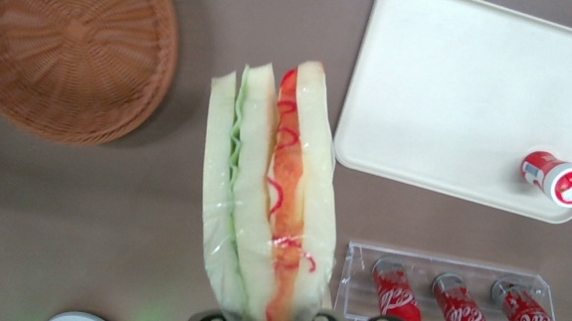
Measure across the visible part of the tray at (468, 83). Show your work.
Actual size ≈ 26.7 cm
Edges: (460, 197), (515, 12)
Size in pixels = √((515 − 460)² + (197 − 12)²) = 193 px
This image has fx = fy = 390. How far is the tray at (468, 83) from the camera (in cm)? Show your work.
Distance from the camera = focal length × actual size ÷ size in pixels = 390 × 26.7 ÷ 193 = 54.0 cm
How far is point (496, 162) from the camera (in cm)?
55.6
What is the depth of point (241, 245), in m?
0.124
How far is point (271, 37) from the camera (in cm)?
52.5
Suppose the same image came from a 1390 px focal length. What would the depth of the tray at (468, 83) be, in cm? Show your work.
Distance from the camera = focal length × actual size ÷ size in pixels = 1390 × 26.7 ÷ 193 = 192.3 cm
